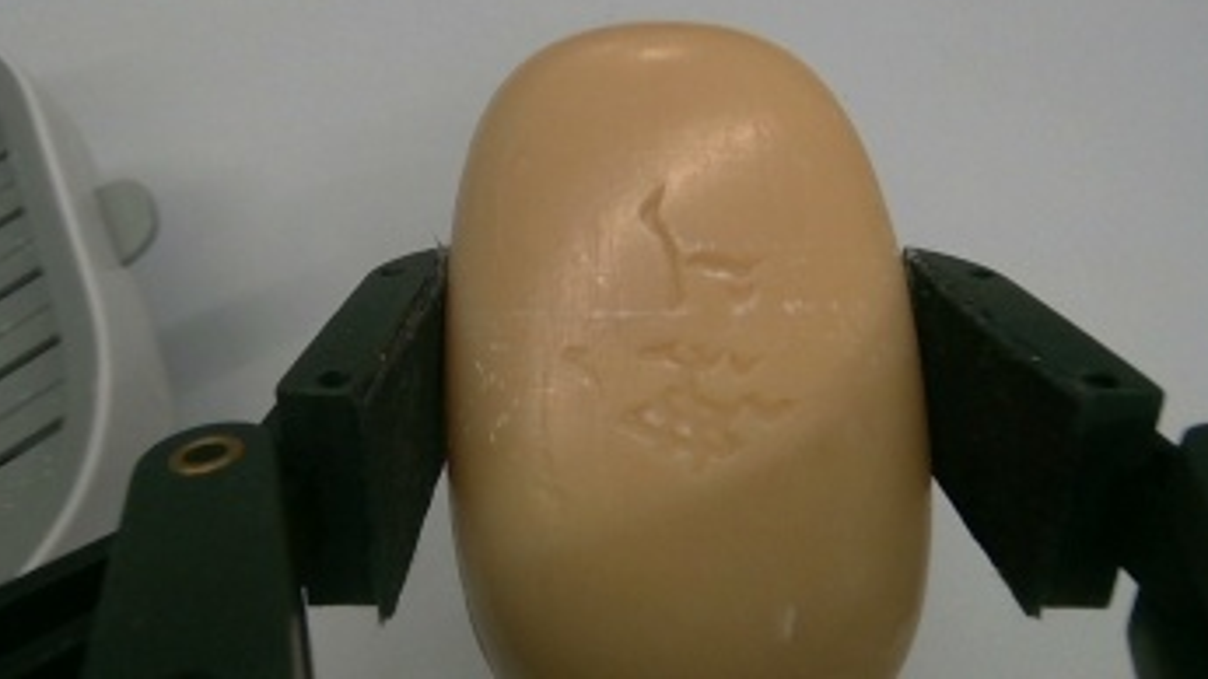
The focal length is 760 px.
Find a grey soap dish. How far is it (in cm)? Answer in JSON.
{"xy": [8, 390], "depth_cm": 14.0}
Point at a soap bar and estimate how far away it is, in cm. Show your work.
Location: (684, 407)
Opposite edges: (449, 351), (915, 351)
Apparent span = 915 − 449 = 466 px
Physical span ≈ 5.3 cm
Distance = focal length × physical span ÷ apparent span = 760 × 5.3 ÷ 466 = 8.6 cm
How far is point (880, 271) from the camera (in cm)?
8.8
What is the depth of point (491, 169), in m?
0.09
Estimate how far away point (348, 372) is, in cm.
7.1
